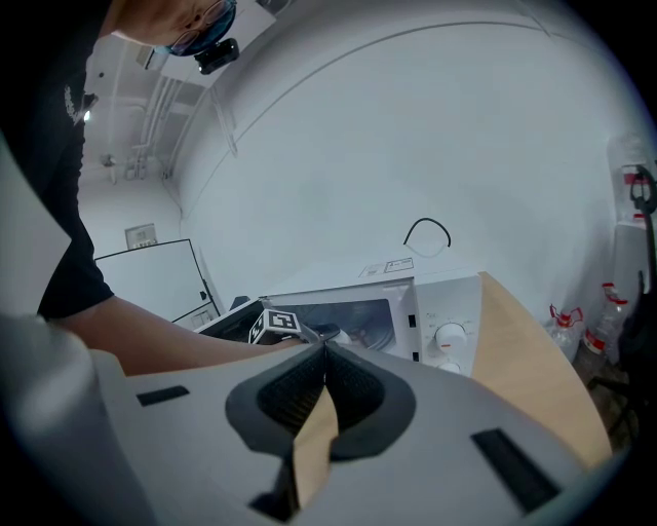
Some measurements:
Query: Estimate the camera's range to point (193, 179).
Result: 1347 mm
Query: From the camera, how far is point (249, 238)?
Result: 1134 mm
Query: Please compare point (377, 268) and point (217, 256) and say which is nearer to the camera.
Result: point (377, 268)
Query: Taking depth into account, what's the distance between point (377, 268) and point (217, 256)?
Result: 1755 mm
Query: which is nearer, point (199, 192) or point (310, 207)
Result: point (310, 207)
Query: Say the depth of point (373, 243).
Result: 748 mm
